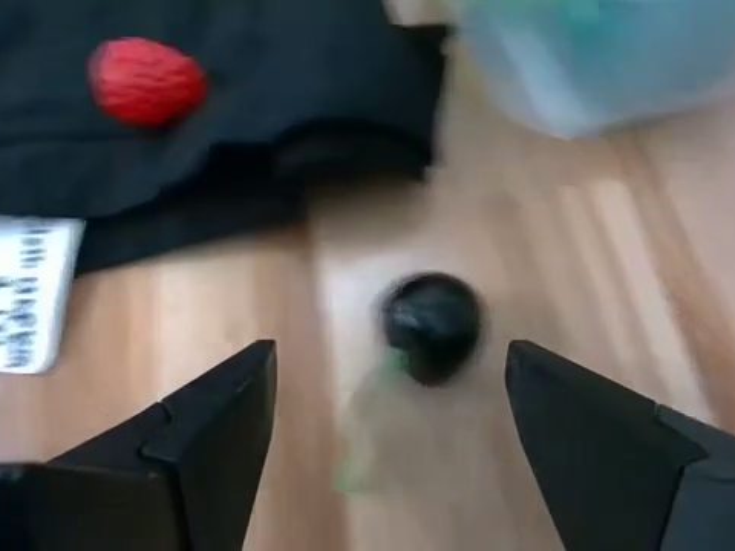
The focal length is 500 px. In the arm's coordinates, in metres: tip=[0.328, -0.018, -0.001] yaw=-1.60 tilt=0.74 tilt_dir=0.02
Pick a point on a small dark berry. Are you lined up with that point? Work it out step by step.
Small dark berry: pixel (432, 322)
Going straight down, the gripper lands at: (402, 369)
Error right in the image ≈ 0.007 m
Error up in the image ≈ 0.009 m
Image right, in the arm's axes = (cos(yaw), sin(yaw)) = (cos(-1.60), sin(-1.60)) = (-0.029, -1.000)
Image up, in the arm's axes = (-sin(yaw), cos(yaw)) = (1.000, -0.029)
Move = error right × image right + error up × image up = 0.007 × (-0.029, -1.000) + 0.009 × (1.000, -0.029) = (0.009, -0.007) m
Target = tip + move = (0.328, -0.018) + (0.009, -0.007) = (0.337, -0.025) m
Length of the move = √(0.009² + (-0.007)²) = 0.011 m
Lined up (within 0.02 m)? 0.011 < 0.02, so yes
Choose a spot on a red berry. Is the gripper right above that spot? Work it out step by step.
Red berry: pixel (146, 80)
Going straight down, the gripper lands at: (402, 369)
Error right in the image ≈ -0.066 m
Error up in the image ≈ 0.078 m
Image right, in the arm's axes = (cos(yaw), sin(yaw)) = (cos(-1.60), sin(-1.60)) = (-0.029, -1.000)
Image up, in the arm's axes = (-sin(yaw), cos(yaw)) = (1.000, -0.029)
Move = error right × image right + error up × image up = -0.066 × (-0.029, -1.000) + 0.078 × (1.000, -0.029) = (0.080, 0.064) m
Target = tip + move = (0.328, -0.018) + (0.080, 0.064) = (0.408, 0.046) m
Length of the move = √(0.080² + 0.064²) = 0.102 m
Lined up (within 0.02 m)? 0.102 ≥ 0.02, so no
